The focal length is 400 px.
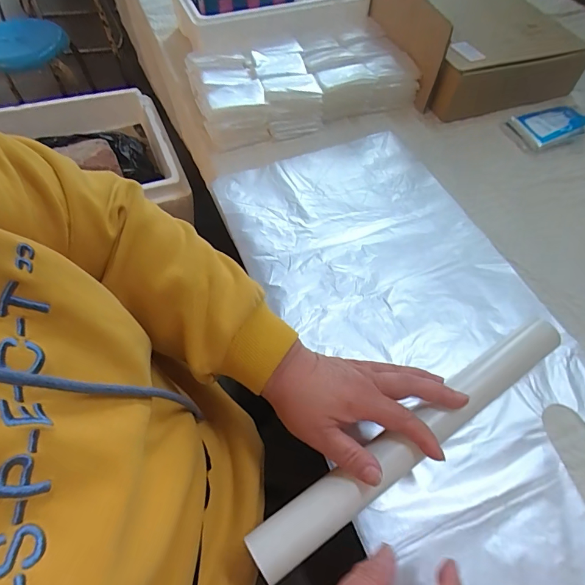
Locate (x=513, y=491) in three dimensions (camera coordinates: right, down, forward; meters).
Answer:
(0.197, 0.177, 0.353)

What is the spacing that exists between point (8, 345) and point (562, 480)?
446 millimetres

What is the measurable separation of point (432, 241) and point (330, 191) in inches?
6.16

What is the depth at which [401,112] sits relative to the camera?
0.658m

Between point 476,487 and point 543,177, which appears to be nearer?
point 476,487

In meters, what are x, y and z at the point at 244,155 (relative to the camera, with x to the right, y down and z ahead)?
(-0.074, -0.210, 0.608)

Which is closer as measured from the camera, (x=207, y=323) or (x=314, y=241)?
(x=207, y=323)

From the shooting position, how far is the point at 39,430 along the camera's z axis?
19.0 centimetres

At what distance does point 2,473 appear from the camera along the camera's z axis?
6.89 inches

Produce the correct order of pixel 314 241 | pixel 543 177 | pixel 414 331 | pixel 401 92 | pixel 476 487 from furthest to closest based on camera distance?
1. pixel 401 92
2. pixel 543 177
3. pixel 314 241
4. pixel 414 331
5. pixel 476 487

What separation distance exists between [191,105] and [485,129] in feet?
1.558

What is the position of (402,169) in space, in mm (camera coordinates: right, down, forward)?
(163, -183, 585)

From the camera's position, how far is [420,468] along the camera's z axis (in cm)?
36.7

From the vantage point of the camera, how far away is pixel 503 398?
0.396m

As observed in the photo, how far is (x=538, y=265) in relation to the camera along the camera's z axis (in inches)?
19.23

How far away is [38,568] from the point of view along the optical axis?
17.1 cm

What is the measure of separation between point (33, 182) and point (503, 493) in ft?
1.474

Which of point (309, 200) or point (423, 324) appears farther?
point (309, 200)

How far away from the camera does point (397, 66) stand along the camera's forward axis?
25.51 inches

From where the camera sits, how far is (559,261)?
19.20 inches

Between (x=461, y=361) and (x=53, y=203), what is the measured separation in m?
0.401

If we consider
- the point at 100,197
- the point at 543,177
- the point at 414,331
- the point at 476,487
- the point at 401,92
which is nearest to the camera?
the point at 100,197

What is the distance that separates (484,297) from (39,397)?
0.444 metres
